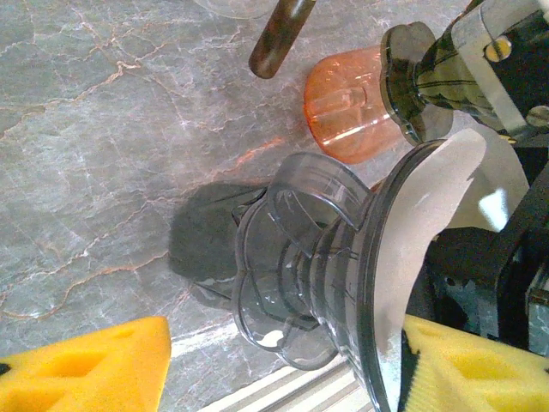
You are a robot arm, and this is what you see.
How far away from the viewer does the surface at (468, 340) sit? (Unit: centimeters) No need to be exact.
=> 7 centimeters
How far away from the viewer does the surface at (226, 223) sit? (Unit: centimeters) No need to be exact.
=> 26 centimeters
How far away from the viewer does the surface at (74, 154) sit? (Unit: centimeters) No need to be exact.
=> 20 centimeters
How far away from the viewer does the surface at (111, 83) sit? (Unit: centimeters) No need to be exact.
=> 22 centimeters
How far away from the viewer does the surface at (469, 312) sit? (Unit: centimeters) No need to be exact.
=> 10 centimeters
